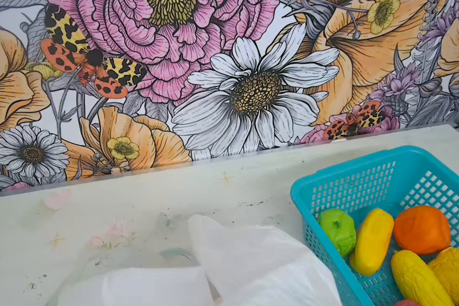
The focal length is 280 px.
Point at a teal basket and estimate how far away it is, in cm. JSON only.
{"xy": [354, 186], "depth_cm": 48.3}
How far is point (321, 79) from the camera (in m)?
0.57
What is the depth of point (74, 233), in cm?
50.5
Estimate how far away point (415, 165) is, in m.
0.48
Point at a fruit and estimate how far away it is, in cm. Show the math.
Pixel: (421, 230)
Edge pixels: (422, 206), (422, 254)
Size in pixels = 254 - 206 = 48 px
Physical size ≈ 7.0 cm
Depth = focal length × physical size / size in pixels = 280 × 7.0 / 48 = 40.8 cm
